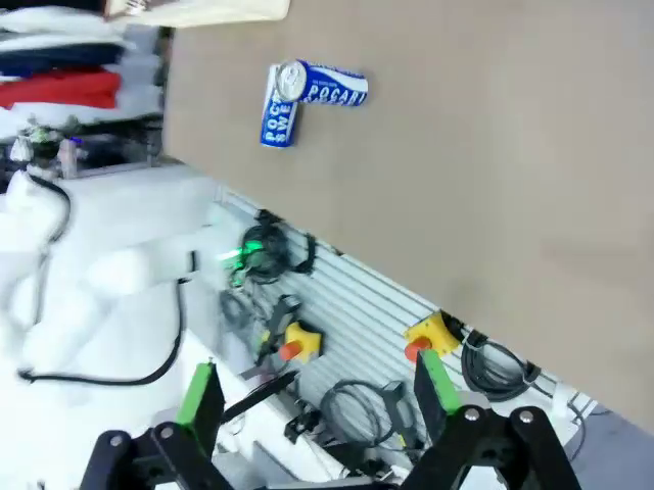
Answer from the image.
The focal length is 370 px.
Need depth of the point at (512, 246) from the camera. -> ~410 millimeters.
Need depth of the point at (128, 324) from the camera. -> ~1753 millimeters.
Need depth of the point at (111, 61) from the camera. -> ~1445 millimeters.
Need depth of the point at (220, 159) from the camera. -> ~739 millimeters.
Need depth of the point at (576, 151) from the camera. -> ~332 millimeters.
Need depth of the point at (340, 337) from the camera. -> ~837 millimeters.
